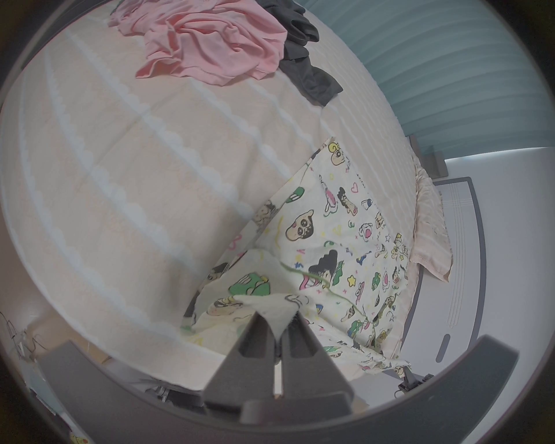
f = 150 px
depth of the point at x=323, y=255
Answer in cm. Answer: 20.4 cm
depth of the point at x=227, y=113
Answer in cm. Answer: 15.6 cm
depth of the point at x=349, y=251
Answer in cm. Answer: 24.6 cm
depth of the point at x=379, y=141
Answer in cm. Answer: 40.4 cm
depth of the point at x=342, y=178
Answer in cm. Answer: 25.4 cm
